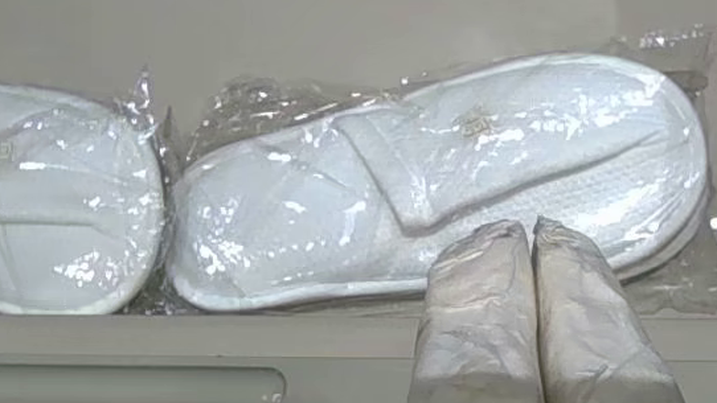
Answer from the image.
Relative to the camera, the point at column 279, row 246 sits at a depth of 42 centimetres.
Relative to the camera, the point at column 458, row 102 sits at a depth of 42 centimetres.
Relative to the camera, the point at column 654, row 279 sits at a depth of 41 centimetres.
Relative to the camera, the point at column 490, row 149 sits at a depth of 40 centimetres.
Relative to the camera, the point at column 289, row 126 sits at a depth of 45 centimetres.
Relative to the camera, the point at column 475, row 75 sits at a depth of 43 centimetres.
